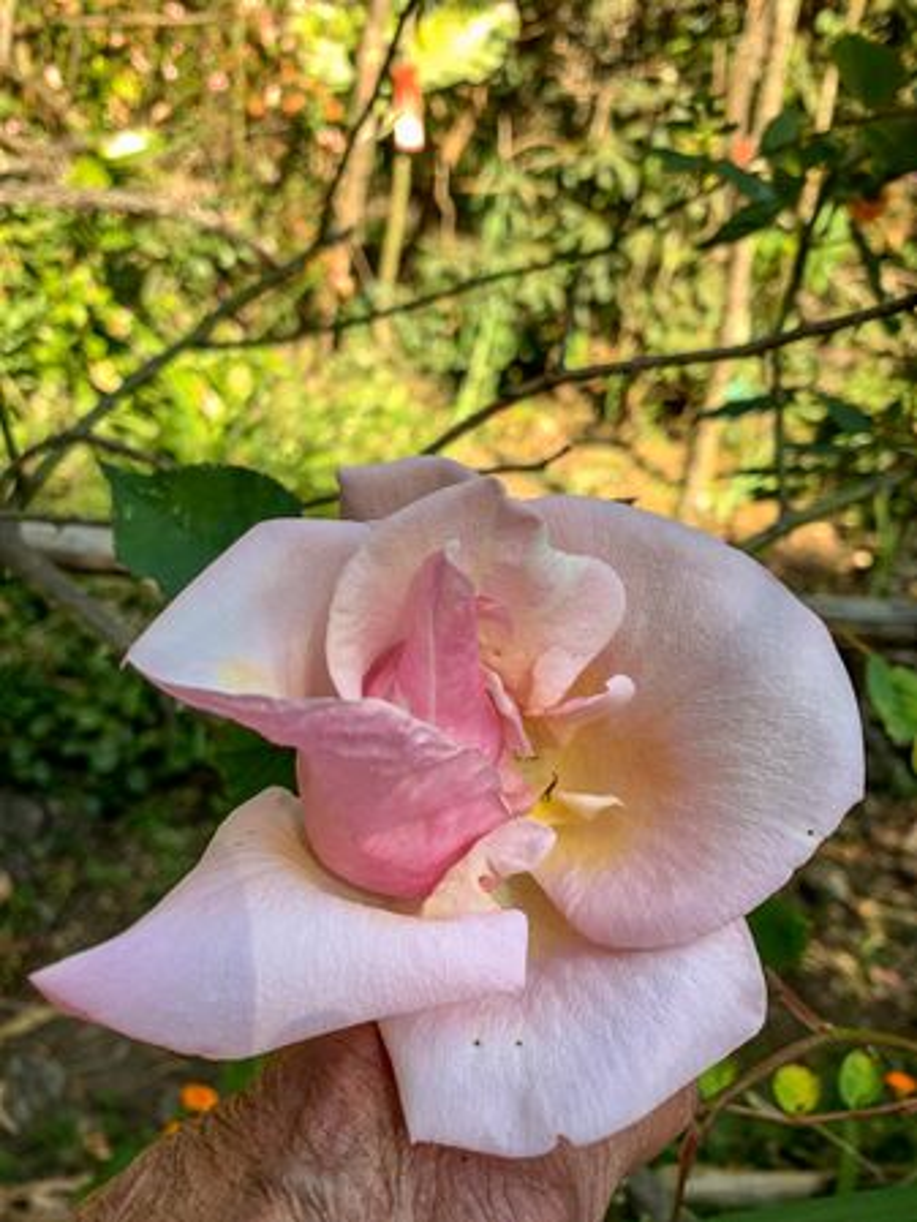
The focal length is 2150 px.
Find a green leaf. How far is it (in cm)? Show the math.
Location: (189, 518)
Endpoints: (115, 534), (289, 493)
Size in the image = √((289 − 115)² + (534 − 493)²) = 179 px
Real size ≈ 3.2 cm
Distance = focal length × real size ÷ size in the image = 2150 × 3.2 ÷ 179 = 38.4 cm
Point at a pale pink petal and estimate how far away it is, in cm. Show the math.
Location: (278, 953)
Endpoints: (34, 975), (523, 937)
Size in the image = √((523 − 34)² + (975 − 937)²) = 490 px
Real size ≈ 6.5 cm
Distance = focal length × real size ÷ size in the image = 2150 × 6.5 ÷ 490 = 28.5 cm
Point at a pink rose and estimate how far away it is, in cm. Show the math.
Location: (493, 804)
Endpoints: (53, 1000), (828, 640)
Size in the image = √((828 − 53)² + (1000 − 640)²) = 855 px
Real size ≈ 11.9 cm
Distance = focal length × real size ÷ size in the image = 2150 × 11.9 ÷ 855 = 29.9 cm
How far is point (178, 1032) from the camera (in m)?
0.28
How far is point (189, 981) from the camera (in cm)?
27.8
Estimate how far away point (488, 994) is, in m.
0.29
